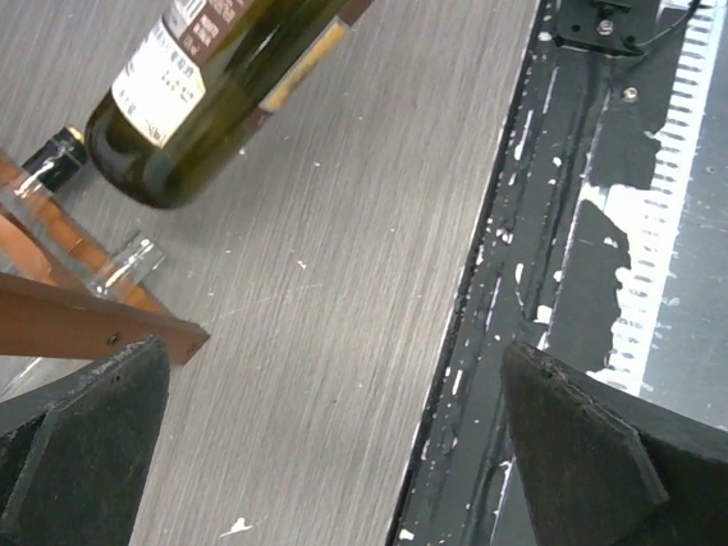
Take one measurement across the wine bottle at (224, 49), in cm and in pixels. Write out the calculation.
True size ≈ 6.9 cm
Edge pixels: (174, 4), (282, 101)
Size in the image = sqrt((282 - 174)^2 + (101 - 4)^2) = 145 px
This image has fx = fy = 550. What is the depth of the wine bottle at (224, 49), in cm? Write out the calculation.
Depth = focal length * true size / size in the image = 550 * 6.9 / 145 = 26.2 cm
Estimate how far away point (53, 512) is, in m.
0.089
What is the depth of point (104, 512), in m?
0.108
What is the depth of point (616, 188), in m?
0.396
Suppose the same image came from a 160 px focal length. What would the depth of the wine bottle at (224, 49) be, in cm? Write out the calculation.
Depth = focal length * true size / size in the image = 160 * 6.9 / 145 = 7.6 cm
